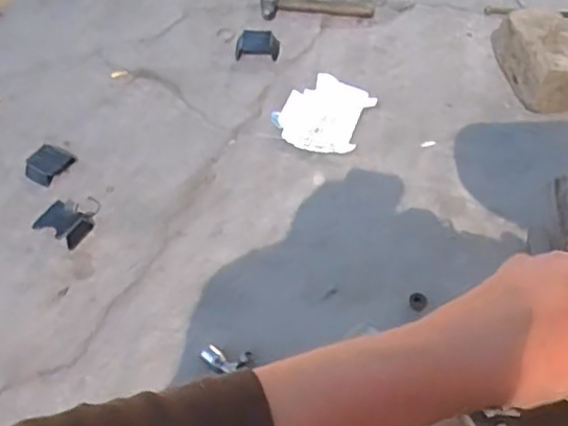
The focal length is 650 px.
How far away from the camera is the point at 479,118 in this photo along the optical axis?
1192mm

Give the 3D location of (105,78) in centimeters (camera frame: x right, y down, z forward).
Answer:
(-35.5, -26.8, 130.4)

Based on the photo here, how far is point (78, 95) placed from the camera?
1.274 metres

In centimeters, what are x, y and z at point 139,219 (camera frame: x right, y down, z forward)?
(-24.1, 1.1, 109.0)

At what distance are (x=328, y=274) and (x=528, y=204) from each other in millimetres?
346

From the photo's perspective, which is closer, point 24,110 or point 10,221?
point 10,221

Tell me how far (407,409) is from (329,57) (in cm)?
113.5

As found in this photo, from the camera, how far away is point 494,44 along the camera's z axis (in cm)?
130.5

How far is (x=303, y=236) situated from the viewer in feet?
3.486

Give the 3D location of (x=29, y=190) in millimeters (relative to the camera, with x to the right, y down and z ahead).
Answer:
(-440, -39, 1133)

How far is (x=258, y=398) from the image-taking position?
0.781 ft

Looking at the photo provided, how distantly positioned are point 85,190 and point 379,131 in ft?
1.745

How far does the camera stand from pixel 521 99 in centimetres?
118.8

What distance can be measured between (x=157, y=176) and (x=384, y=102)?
17.51 inches

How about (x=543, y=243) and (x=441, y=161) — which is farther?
(x=441, y=161)

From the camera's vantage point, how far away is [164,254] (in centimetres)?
104.4

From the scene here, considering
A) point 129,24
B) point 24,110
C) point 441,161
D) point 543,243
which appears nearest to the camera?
point 543,243

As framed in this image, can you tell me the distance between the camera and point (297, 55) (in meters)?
1.338

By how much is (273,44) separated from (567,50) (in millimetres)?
561

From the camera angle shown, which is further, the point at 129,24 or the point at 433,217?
the point at 129,24

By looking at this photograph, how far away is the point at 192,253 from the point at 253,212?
0.126 m

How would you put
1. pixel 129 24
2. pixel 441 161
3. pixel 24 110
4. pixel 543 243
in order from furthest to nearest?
pixel 129 24 → pixel 24 110 → pixel 441 161 → pixel 543 243

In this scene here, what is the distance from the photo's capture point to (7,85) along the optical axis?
4.278 ft
